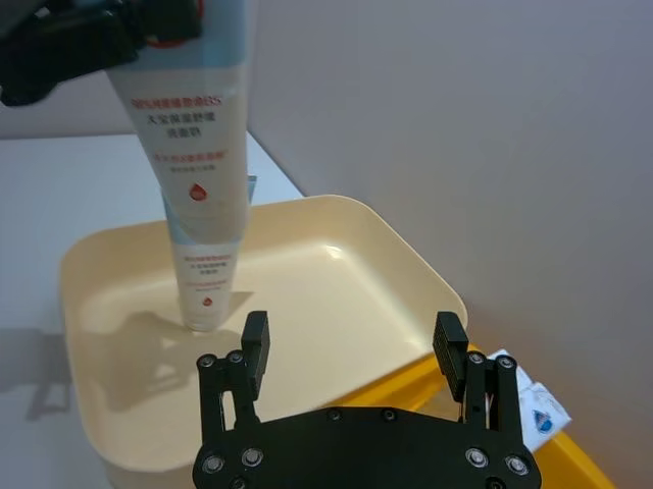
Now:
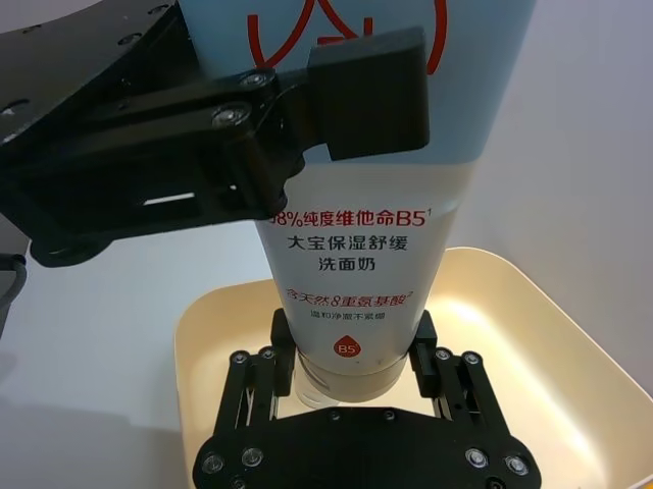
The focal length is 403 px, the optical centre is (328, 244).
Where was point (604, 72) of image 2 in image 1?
[416, 46]
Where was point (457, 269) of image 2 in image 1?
[325, 215]
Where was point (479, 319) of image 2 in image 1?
[345, 257]
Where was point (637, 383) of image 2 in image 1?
[448, 287]
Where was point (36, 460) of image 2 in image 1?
out of view
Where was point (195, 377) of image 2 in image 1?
[84, 315]
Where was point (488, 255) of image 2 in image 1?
[349, 201]
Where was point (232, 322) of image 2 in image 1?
[118, 265]
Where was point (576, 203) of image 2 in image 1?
[406, 152]
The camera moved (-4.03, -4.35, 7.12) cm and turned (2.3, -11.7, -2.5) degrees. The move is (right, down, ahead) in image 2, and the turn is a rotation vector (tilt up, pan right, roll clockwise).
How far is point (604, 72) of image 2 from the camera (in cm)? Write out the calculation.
Same point in image 1: (416, 46)
Lens distortion: small
With the camera's turn undone = (416, 46) rotated by (-2.3, 11.7, 2.5) degrees = (514, 59)
Disparity in x = 514 − 604 = -90 px
Pixels from centre = 514 − 328 = 186 px
Depth = (focal length × move right − pixels from centre × move ahead) / disparity = (403 × (-4.03) − 186 × 7.12) / (-90) = (-1624.09 − 1324.32) / (-90) = -2948.41 / (-90) = 32.8 cm
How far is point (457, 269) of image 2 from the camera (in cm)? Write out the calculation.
Same point in image 1: (325, 215)
Lens distortion: small
With the camera's turn undone = (325, 215) rotated by (-2.3, 11.7, 2.5) degrees = (409, 233)
Disparity in x = 409 − 457 = -48 px
Pixels from centre = 409 − 328 = 81 px
Depth = (focal length × move right − pixels from centre × move ahead) / disparity = (403 × (-4.03) − 81 × 7.12) / (-48) = (-1624.09 − 576.72) / (-48) = -2200.81 / (-48) = 45.9 cm
